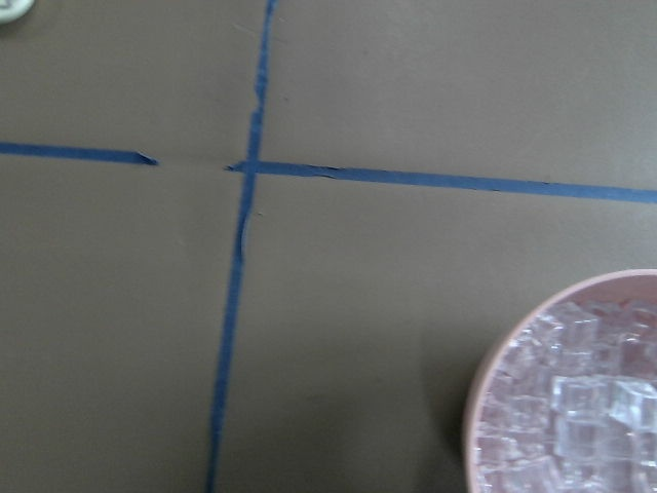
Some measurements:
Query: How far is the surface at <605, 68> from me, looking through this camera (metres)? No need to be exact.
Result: It's about 0.38 metres away.
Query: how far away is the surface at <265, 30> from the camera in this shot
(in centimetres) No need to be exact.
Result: Somewhere near 39 centimetres.
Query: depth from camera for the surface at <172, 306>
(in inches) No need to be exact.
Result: Somewhere near 14 inches.
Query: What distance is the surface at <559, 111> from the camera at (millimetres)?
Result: 378 millimetres, roughly.
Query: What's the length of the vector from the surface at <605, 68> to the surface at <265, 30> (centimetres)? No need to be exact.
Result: Estimated: 28 centimetres.
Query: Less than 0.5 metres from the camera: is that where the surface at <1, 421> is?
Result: yes
